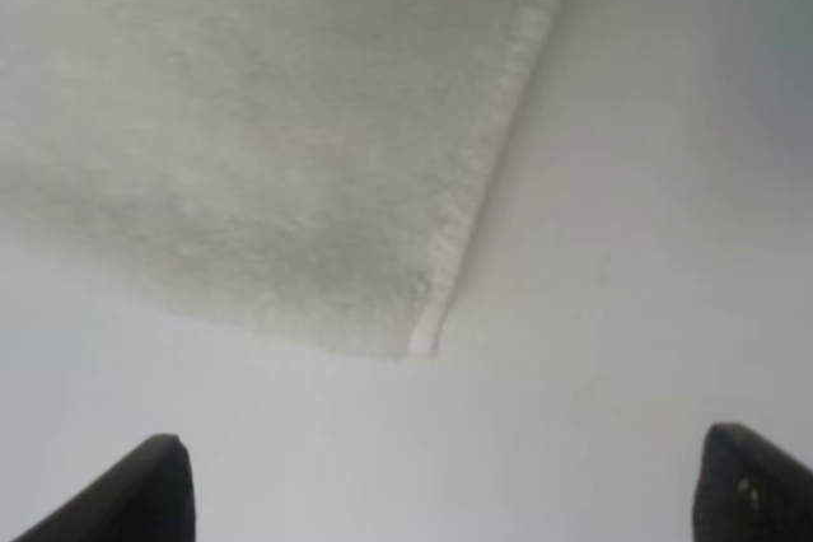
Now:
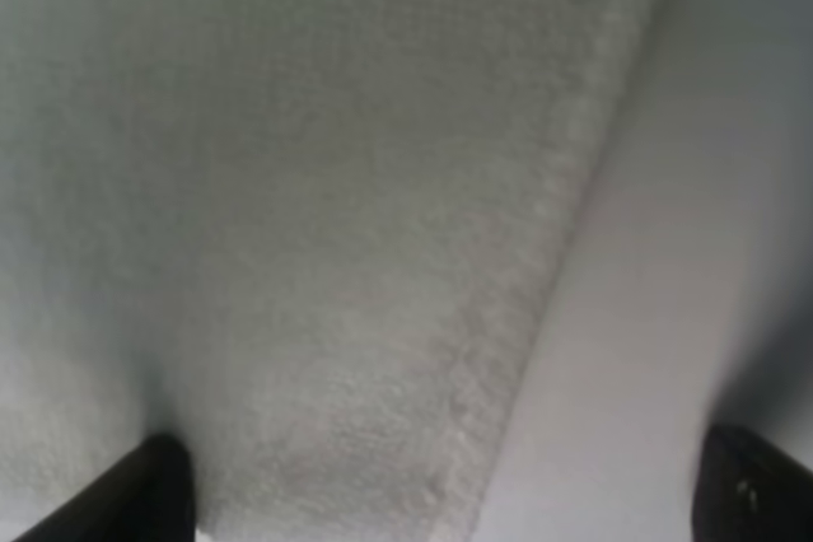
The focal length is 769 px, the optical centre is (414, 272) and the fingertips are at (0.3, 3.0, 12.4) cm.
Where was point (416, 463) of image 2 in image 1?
[410, 261]
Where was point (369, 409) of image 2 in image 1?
[375, 215]
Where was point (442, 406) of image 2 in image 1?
[429, 219]
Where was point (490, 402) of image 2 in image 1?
[464, 213]
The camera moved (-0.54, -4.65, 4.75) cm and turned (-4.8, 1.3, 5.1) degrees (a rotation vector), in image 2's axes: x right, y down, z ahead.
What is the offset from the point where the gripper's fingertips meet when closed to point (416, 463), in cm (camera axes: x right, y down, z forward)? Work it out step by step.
Same point in image 1: (410, 261)
Lens distortion: small
Corrected for the turn = (410, 261) rotated by (4.8, -1.3, -5.1) degrees = (389, 198)
Parallax in y = 198 - 463 = -265 px
Pixels from centre = 198 - 272 = -74 px
Depth = (focal length * move down - pixels from centre * move ahead) / parallax = (769 * (-4.65) - (-74) * 4.75) / (-265) = (-3575.85 - (-351.5)) / (-265) = -3224.35 / (-265) = 12.2 cm
Right of the camera = (x - centre x) * depth / focal length = (416 - 414) * 12.2 / 769 = 0.0 cm
Down from the camera = (y - centre y) * depth / focal length = (463 - 272) * 12.2 / 769 = 3.0 cm
From the fingertips = (right, down, depth) - fingertips = (0.0, 3.0, 12.2) - (0.3, 3.0, 12.4) = (-0.3, 0.0, -0.2) cm
If I closed now, would that point be between the fingertips? yes
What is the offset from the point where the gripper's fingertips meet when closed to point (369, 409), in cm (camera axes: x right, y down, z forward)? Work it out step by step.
Same point in image 1: (375, 215)
Lens distortion: small
Corrected for the turn = (375, 215) rotated by (4.8, -1.3, -5.1) degrees = (349, 154)
Parallax in y = 154 - 409 = -255 px
Pixels from centre = 154 - 272 = -118 px
Depth = (focal length * move down - pixels from centre * move ahead) / parallax = (769 * (-4.65) - (-118) * 4.75) / (-255) = (-3575.85 - (-560.5)) / (-255) = -3015.35 / (-255) = 11.8 cm
Right of the camera = (x - centre x) * depth / focal length = (369 - 414) * 11.8 / 769 = -0.7 cm
Down from the camera = (y - centre y) * depth / focal length = (409 - 272) * 11.8 / 769 = 2.1 cm
From the fingertips = (right, down, depth) - fingertips = (-0.7, 2.1, 11.8) - (0.3, 3.0, 12.4) = (-1.0, -0.9, -0.6) cm
If I closed now, would that point be between the fingertips? maybe
